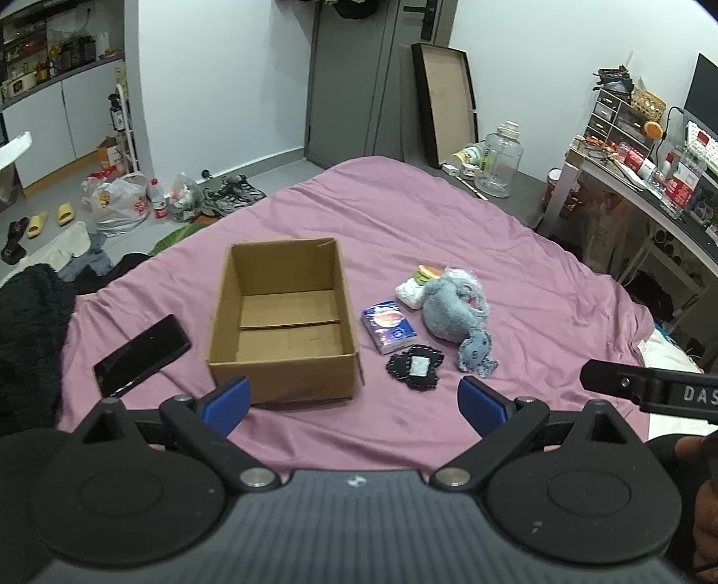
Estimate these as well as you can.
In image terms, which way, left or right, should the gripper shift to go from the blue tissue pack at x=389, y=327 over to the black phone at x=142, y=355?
left

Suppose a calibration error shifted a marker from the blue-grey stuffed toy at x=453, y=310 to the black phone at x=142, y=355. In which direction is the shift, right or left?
left

